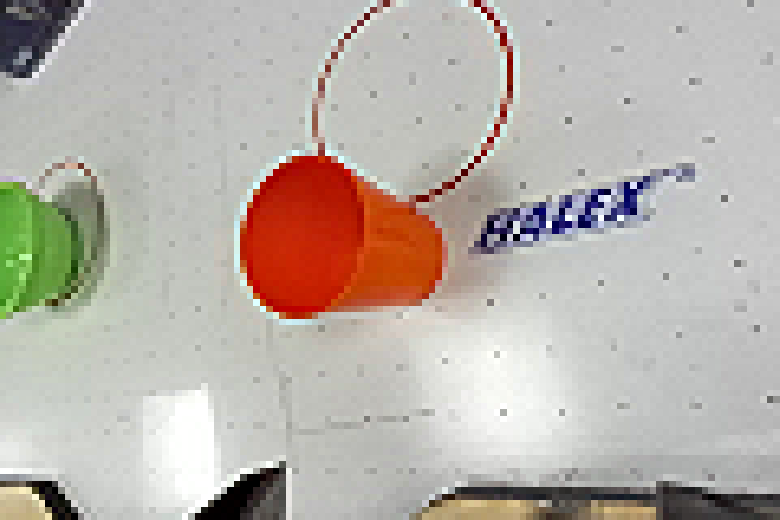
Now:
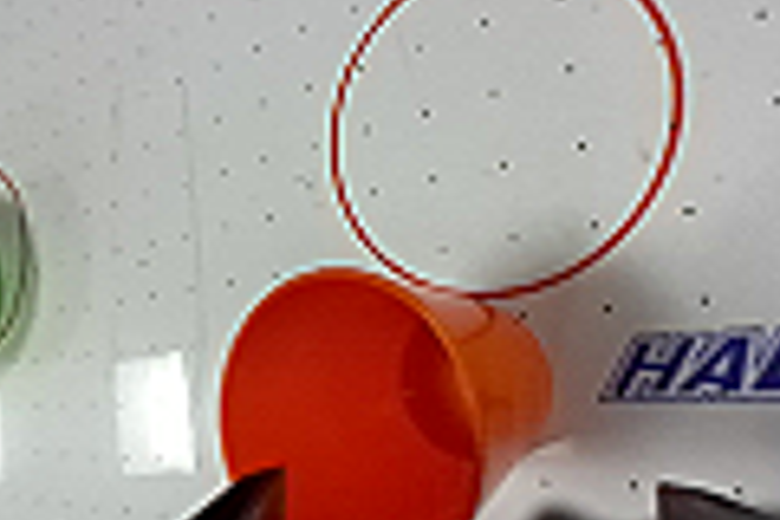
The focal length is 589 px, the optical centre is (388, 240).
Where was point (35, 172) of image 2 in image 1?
[109, 160]
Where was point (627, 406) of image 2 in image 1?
[485, 255]
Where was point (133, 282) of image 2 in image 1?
[180, 230]
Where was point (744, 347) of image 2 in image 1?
[544, 209]
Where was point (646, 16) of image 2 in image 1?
[492, 27]
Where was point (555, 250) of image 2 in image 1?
[447, 170]
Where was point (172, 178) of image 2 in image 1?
[209, 154]
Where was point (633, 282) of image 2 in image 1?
[487, 181]
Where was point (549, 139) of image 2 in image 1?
[443, 104]
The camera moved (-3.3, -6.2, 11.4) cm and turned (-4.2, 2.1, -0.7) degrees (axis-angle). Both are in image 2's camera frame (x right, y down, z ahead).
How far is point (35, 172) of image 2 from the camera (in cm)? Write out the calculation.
Match in image 1: (109, 160)
Lens distortion: small
Without the rotation = (109, 160) rotated by (4.2, -2.1, 0.7) degrees = (79, 110)
Disparity in y = 110 − 172 = -62 px
Pixels from centre = 110 − 240 = -130 px
Depth = (focal length × move down − pixels from centre × move ahead) / disparity = (589 × (-6.2) − (-130) × 11.4) / (-62) = (-3651.8 − (-1482)) / (-62) = -2169.8 / (-62) = 35.0 cm
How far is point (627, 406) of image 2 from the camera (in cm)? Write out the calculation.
Match in image 1: (485, 255)
Lens distortion: small
Without the rotation = (485, 255) rotated by (4.2, -2.1, 0.7) degrees = (463, 213)
Disparity in y = 213 − 406 = -193 px
Pixels from centre = 213 − 240 = -27 px
Depth = (focal length × move down − pixels from centre × move ahead) / disparity = (589 × (-6.2) − (-27) × 11.4) / (-193) = (-3651.8 − (-307.8)) / (-193) = -3344 / (-193) = 17.3 cm
